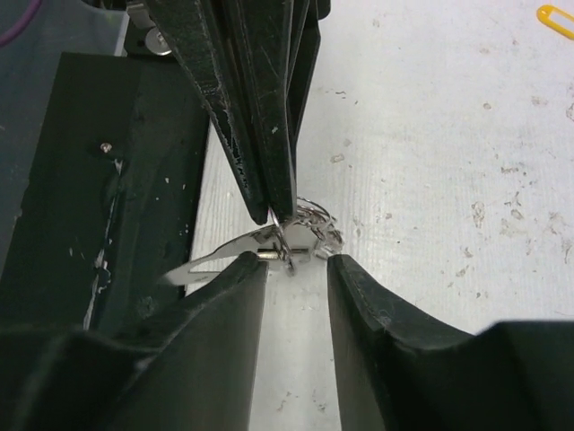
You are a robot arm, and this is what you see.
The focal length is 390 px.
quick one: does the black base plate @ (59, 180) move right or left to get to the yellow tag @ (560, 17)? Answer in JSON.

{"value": "right"}

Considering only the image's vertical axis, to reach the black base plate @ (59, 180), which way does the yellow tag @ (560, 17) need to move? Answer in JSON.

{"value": "down"}

